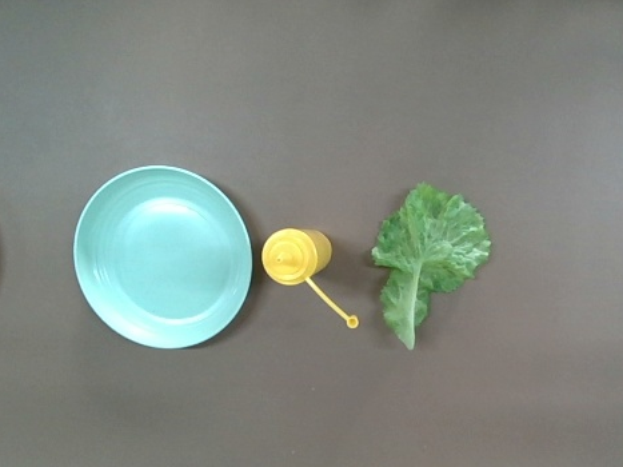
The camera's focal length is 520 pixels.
Operator: Which way, left or right in the camera's view, would the yellow squeeze bottle seen at (296, 254) move if kicked on the side turned away from the green lettuce leaf?
Robot: right
Operator: The green lettuce leaf should sit in the middle of the final image. Adding canvas is not allowed, only trimming: which side, right or left?
Robot: left
Operator: Would a gripper nudging the plate seen at (160, 243) straight to the image's closest side edge push it right or left?
Robot: left
